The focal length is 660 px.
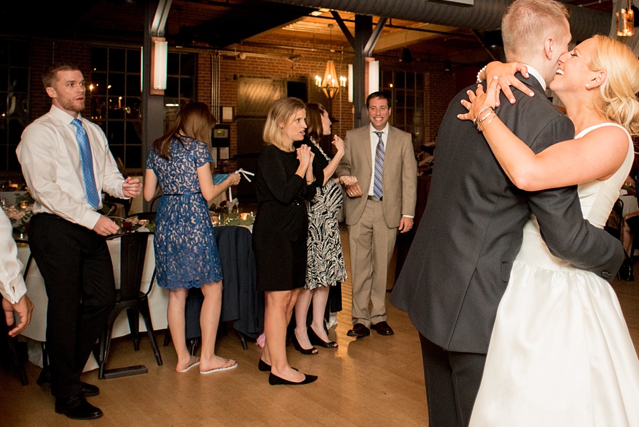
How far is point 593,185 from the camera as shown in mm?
1675

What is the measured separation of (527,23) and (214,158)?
1191 centimetres

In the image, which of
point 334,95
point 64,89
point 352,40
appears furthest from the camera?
point 334,95

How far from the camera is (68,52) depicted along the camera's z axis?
12.6 metres

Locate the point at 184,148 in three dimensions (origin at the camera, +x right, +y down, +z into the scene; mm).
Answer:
(-772, -385, 3999)

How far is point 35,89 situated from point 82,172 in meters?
9.64

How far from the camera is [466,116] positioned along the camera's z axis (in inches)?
66.1

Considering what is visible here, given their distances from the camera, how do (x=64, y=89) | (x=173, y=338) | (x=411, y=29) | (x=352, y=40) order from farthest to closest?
(x=411, y=29) → (x=352, y=40) → (x=173, y=338) → (x=64, y=89)

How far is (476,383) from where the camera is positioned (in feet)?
5.61

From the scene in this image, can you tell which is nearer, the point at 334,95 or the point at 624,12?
the point at 624,12

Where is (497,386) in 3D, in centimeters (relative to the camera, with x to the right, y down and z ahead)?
(43, 42, 161)

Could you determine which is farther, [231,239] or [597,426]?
[231,239]

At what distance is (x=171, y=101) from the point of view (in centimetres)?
1367

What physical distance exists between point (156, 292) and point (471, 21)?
4581 millimetres

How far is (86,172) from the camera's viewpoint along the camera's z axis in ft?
12.1

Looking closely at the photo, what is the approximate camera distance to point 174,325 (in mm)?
4293

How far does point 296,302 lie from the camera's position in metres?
4.47

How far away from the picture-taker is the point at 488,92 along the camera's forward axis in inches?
61.9

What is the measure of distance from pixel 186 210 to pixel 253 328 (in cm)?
104

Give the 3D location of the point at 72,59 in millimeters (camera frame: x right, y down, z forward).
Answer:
(-4393, -2804, 12525)

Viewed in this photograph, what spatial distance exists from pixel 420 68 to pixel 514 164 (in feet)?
51.5

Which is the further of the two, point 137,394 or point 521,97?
point 137,394

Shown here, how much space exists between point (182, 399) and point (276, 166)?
1336 millimetres
